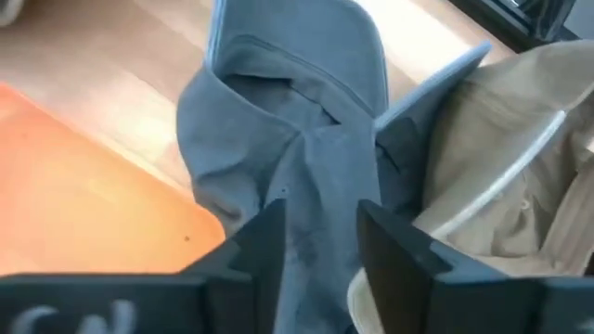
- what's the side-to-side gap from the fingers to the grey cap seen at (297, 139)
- My estimate is 1 cm left.
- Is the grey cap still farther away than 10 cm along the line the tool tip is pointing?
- nope
